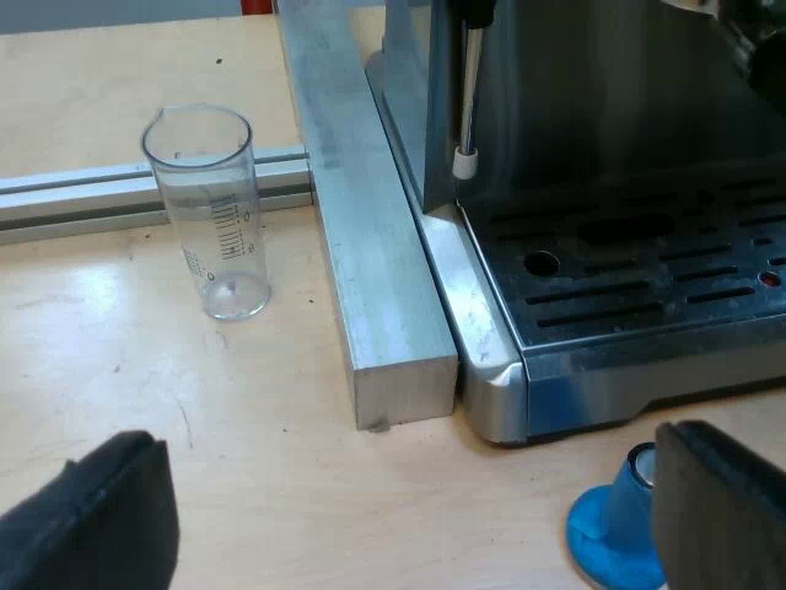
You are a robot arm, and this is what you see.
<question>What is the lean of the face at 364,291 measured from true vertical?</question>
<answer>90°</answer>
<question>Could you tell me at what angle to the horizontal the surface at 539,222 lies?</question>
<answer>1°</answer>
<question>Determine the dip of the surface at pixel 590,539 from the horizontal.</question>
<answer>41°</answer>
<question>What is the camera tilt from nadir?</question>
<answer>43°</answer>
